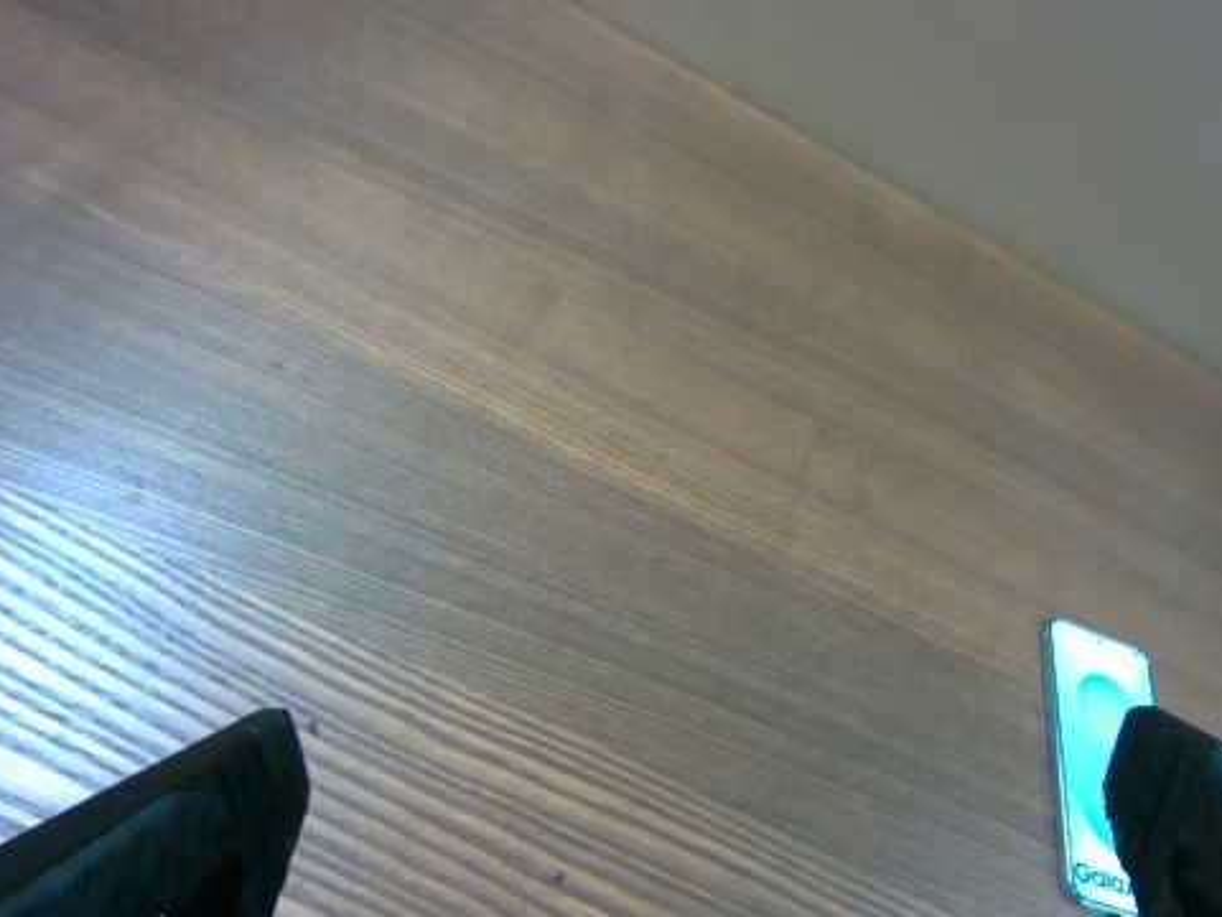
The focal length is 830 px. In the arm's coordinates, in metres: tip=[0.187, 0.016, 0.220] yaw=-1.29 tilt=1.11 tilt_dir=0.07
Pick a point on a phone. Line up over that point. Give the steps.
Phone: pixel (1098, 671)
Going straight down, the gripper lands: below the picture
Offset right in the picture ~ 0.327 m
Offset up in the picture ~ 0.138 m
Picture right, in the arm's axes = (cos(yaw), sin(yaw)) = (cos(-1.29), sin(-1.29)) = (0.277, -0.961)
Picture up, in the arm's axes = (-sin(yaw), cos(yaw)) = (0.961, 0.277)
Move = offset right * picture right + offset up * picture up = 0.327 * (0.277, -0.961) + 0.138 * (0.961, 0.277) = (0.223, -0.276) m
Target = tip + move = (0.187, 0.016) + (0.223, -0.276) = (0.410, -0.260) m
Distance to move = sqrt(0.223**2 + (-0.276)**2) = 0.355 m
Lined up to begin with (within 0.02 m)? 0.355 >= 0.02, so no
